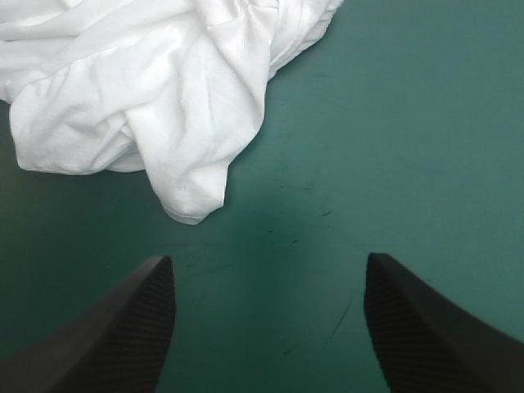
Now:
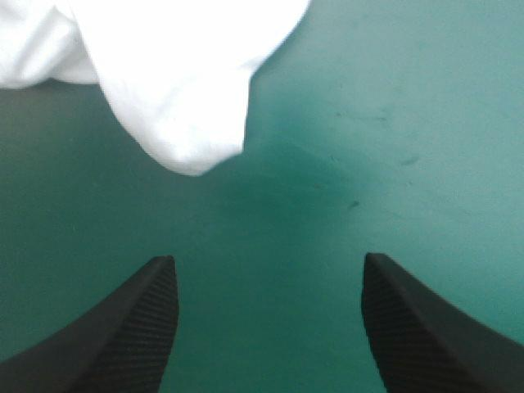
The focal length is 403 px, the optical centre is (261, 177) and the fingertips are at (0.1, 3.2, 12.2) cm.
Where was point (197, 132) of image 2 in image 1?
[197, 194]
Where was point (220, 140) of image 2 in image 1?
[211, 198]
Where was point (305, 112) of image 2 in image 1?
[262, 186]
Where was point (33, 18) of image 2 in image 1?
[107, 136]
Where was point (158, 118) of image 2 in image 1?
[176, 187]
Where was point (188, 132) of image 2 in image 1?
[192, 194]
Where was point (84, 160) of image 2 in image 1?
[120, 219]
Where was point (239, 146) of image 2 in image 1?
[222, 202]
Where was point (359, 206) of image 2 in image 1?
[297, 243]
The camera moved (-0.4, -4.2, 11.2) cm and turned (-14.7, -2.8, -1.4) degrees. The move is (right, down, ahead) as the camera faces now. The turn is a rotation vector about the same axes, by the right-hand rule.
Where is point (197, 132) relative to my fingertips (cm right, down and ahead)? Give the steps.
In image 1: (197, 194)
Lens distortion: small
Corrected for the turn = (197, 194) rotated by (14.7, 2.8, 1.4) degrees = (217, 88)
Parallax in y = 88 - 132 = -44 px
Pixels from centre = 88 - 177 = -89 px
Depth = (focal length * move down - pixels from centre * move ahead) / parallax = (403 * (-4.2) - (-89) * 11.2) / (-44) = (-1692.6 - (-996.8)) / (-44) = -695.8 / (-44) = 15.8 cm
Right of the camera = (x - centre x) * depth / focal length = (197 - 261) * 15.8 / 403 = -2.5 cm
Down from the camera = (y - centre y) * depth / focal length = (132 - 177) * 15.8 / 403 = -1.8 cm
Offset = (right, down, depth) - fingertips = (-2.5, -1.8, 15.8) - (0.1, 3.2, 12.2) = (-2.6, -5.0, 3.6) cm
Would closing now pinch that exact spot? no
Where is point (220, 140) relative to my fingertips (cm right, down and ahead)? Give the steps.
In image 1: (211, 198)
Lens distortion: small
Corrected for the turn = (211, 198) rotated by (14.7, 2.8, 1.4) degrees = (231, 93)
Parallax in y = 93 - 140 = -47 px
Pixels from centre = 93 - 177 = -84 px
Depth = (focal length * move down - pixels from centre * move ahead) / parallax = (403 * (-4.2) - (-84) * 11.2) / (-47) = (-1692.6 - (-940.8)) / (-47) = -751.8 / (-47) = 16.0 cm
Right of the camera = (x - centre x) * depth / focal length = (220 - 261) * 16.0 / 403 = -1.6 cm
Down from the camera = (y - centre y) * depth / focal length = (140 - 177) * 16.0 / 403 = -1.5 cm
Offset = (right, down, depth) - fingertips = (-1.6, -1.5, 16.0) - (0.1, 3.2, 12.2) = (-1.7, -4.7, 3.8) cm
Would closing now pinch that exact spot? no
